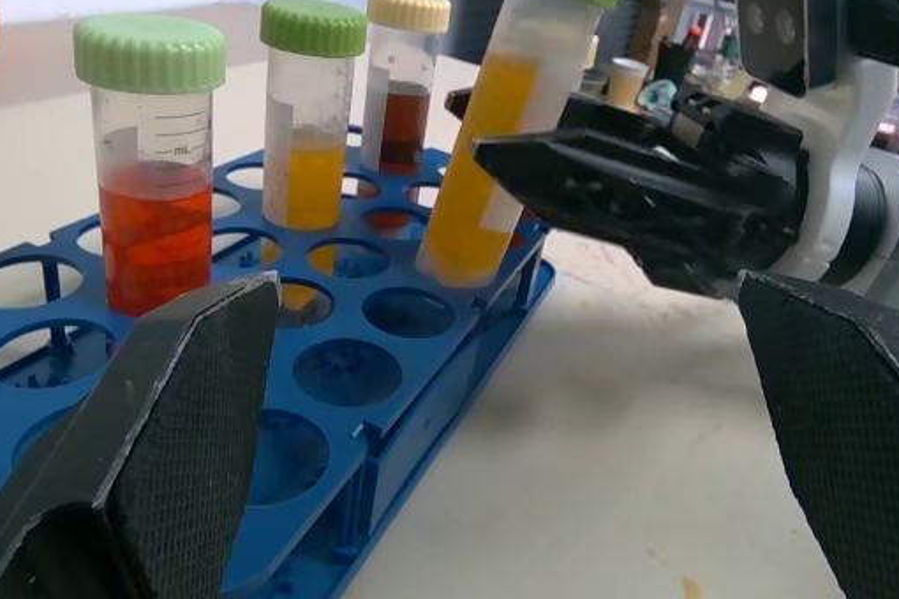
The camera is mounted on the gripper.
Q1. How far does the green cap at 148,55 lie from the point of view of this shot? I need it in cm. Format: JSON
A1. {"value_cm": 15.6}

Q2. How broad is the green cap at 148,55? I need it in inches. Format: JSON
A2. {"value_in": 1.3}

